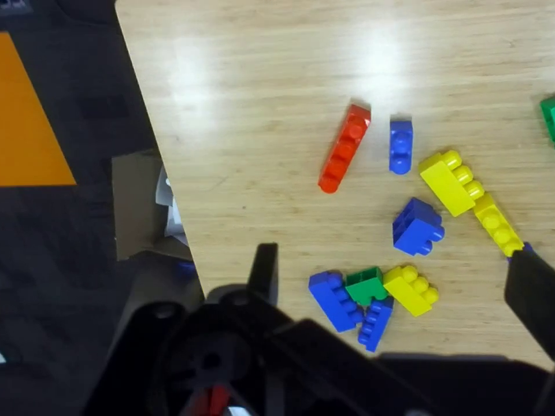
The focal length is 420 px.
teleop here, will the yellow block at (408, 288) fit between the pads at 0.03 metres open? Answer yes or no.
No

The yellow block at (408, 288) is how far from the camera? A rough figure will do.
76 centimetres

